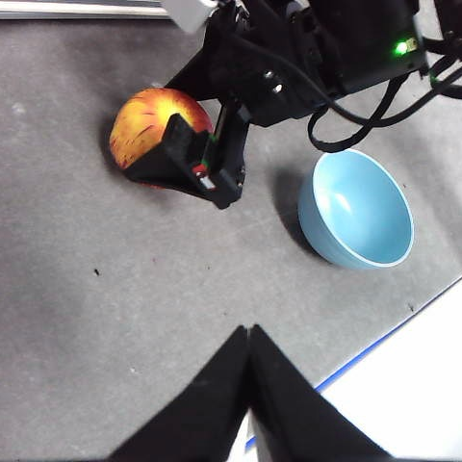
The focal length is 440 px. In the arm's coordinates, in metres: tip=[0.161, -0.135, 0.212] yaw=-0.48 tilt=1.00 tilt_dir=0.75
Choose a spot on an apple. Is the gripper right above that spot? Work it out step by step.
Apple: pixel (142, 117)
Where the gripper would land: (103, 430)
Gap right in the image ≈ -0.022 m (measured in the arm's xy plane; from this camera angle, the point appears right of the landing spot)
Gap up in the image ≈ 0.192 m
Image right, in the arm's axes = (cos(yaw), sin(yaw)) = (cos(-0.48), sin(-0.48)) = (0.887, -0.462)
Image up, in the arm's axes = (-sin(yaw), cos(yaw)) = (0.462, 0.887)
Move = gap right · image right + gap up · image up = -0.022 · (0.887, -0.462) + 0.192 · (0.462, 0.887) = (0.069, 0.180) m
Target = tip + move = (0.161, -0.135) + (0.069, 0.180) = (0.230, 0.045) m
Distance to move = √(0.069² + 0.180²) = 0.193 m
Lined up (within 0.02 m)? 0.193 ≥ 0.02, so no
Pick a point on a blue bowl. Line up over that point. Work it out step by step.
Blue bowl: pixel (354, 216)
Where the gripper would land: (103, 430)
Gap right in the image ≈ 0.220 m
Gap up in the image ≈ 0.220 m
Image right, in the arm's axes = (cos(yaw), sin(yaw)) = (cos(-0.48), sin(-0.48)) = (0.887, -0.462)
Image up, in the arm's axes = (-sin(yaw), cos(yaw)) = (0.462, 0.887)
Move = gap right · image right + gap up · image up = 0.220 · (0.887, -0.462) + 0.220 · (0.462, 0.887) = (0.297, 0.093) m
Target = tip + move = (0.161, -0.135) + (0.297, 0.093) = (0.458, -0.042) m
Distance to move = √(0.297² + 0.093²) = 0.311 m
Lined up before moving (within 0.02 m)? 0.311 ≥ 0.02, so no
